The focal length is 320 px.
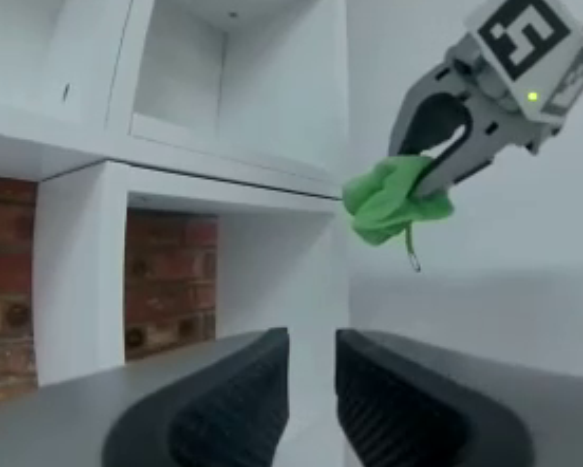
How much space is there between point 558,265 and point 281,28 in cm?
66.4

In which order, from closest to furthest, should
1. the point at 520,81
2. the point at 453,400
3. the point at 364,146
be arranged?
the point at 453,400, the point at 520,81, the point at 364,146

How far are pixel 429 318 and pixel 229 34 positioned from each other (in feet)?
2.32

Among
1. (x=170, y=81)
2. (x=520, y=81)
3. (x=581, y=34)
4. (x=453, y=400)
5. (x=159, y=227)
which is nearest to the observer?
(x=453, y=400)

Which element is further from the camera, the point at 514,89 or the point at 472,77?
the point at 472,77

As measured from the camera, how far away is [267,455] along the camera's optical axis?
0.11 m

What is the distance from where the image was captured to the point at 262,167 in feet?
0.91

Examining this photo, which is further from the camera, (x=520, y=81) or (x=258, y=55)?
(x=258, y=55)

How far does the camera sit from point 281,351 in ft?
0.36

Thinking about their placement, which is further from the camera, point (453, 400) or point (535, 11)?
point (535, 11)

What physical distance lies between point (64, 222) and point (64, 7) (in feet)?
0.87

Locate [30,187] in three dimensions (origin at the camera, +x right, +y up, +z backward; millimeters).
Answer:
(-349, 48, -362)

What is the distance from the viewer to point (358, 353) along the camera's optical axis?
0.335 ft

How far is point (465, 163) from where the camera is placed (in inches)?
9.24

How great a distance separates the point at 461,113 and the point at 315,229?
0.23 m

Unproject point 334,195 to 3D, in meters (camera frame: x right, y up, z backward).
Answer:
(0.052, 0.045, -0.377)

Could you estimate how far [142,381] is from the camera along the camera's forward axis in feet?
0.25

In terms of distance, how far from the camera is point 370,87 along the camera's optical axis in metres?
0.73

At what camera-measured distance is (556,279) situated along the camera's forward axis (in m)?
0.51

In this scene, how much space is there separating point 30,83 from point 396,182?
16.81 inches

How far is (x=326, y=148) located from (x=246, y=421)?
1.171ft

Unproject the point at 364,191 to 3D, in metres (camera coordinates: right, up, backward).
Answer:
(0.069, 0.039, -0.293)

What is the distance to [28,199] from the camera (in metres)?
0.36
